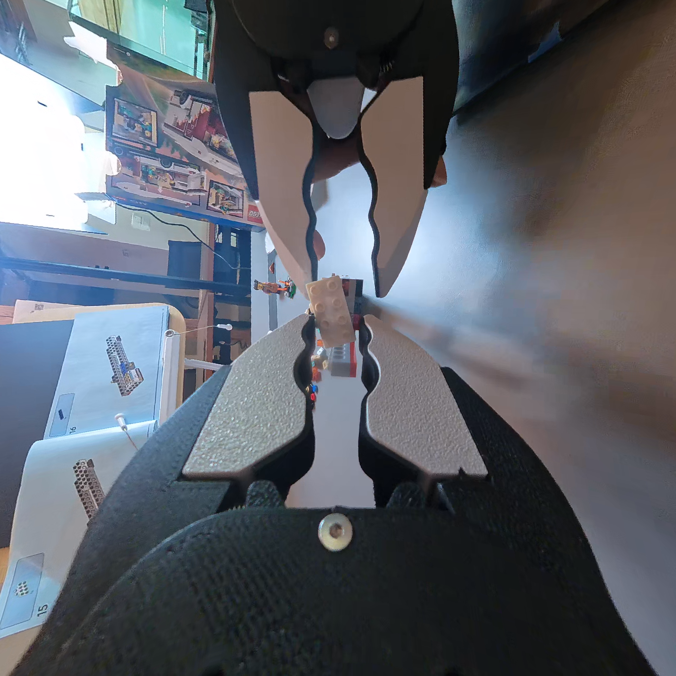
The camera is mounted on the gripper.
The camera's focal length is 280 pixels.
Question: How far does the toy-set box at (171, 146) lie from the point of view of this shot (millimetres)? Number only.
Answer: 487

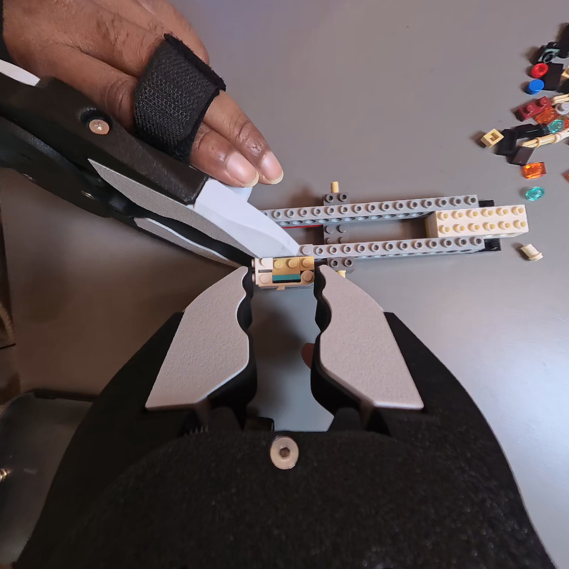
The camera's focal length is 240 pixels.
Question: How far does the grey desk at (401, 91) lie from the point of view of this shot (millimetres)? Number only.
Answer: 167

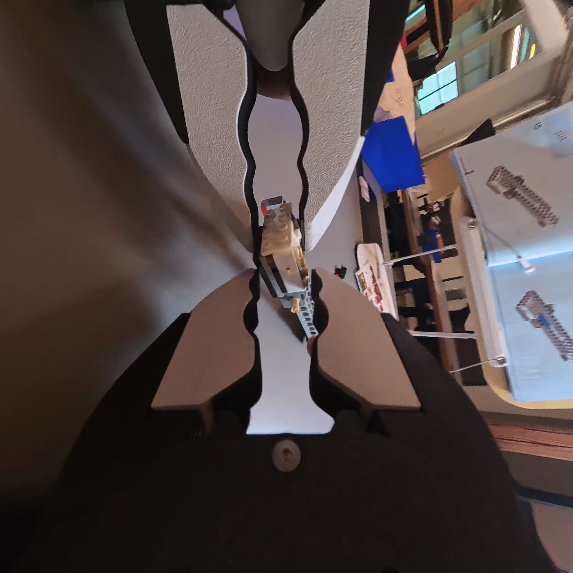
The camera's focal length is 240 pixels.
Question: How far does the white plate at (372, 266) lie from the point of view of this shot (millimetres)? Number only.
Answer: 449

